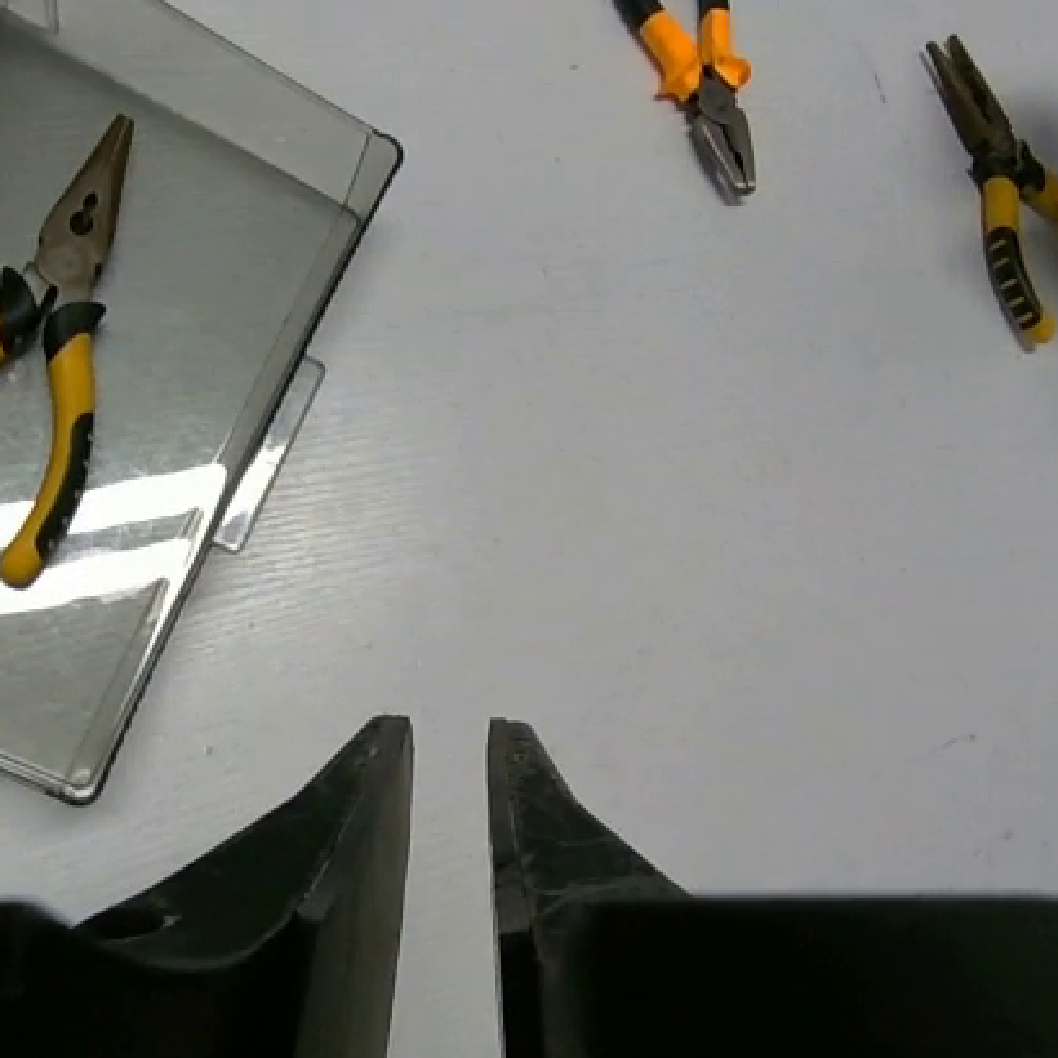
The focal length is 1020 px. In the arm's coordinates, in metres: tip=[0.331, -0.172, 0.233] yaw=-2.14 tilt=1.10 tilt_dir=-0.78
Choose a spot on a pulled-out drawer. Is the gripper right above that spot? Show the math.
Pulled-out drawer: pixel (223, 287)
Where the gripper would land: (231, 781)
Gap right in the image ~ -0.011 m
Gap up in the image ~ 0.177 m
Image right, in the arm's axes = (cos(yaw), sin(yaw)) = (cos(-2.14), sin(-2.14)) = (-0.539, -0.842)
Image up, in the arm's axes = (-sin(yaw), cos(yaw)) = (0.842, -0.539)
Move = gap right * image right + gap up * image up = -0.011 * (-0.539, -0.842) + 0.177 * (0.842, -0.539) = (0.155, -0.086) m
New position = tip + move = (0.331, -0.172) + (0.155, -0.086) = (0.486, -0.258) m
Length of the move = sqrt(0.155**2 + (-0.086)**2) = 0.177 m
Lined up (within 0.02 m)? 0.177 >= 0.02, so no
